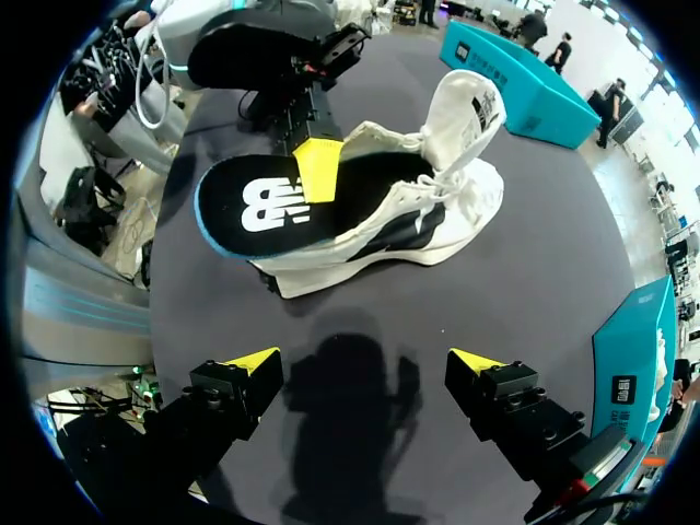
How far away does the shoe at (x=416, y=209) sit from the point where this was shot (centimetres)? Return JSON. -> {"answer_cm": 15.3}
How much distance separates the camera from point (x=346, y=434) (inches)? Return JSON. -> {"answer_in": 7.5}
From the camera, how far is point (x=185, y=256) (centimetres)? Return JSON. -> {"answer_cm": 23.1}
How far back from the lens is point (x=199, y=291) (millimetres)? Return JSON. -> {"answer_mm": 221}
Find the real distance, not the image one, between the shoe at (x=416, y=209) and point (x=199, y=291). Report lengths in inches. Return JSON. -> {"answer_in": 9.9}
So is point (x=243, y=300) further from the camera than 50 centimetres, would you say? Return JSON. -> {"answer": false}
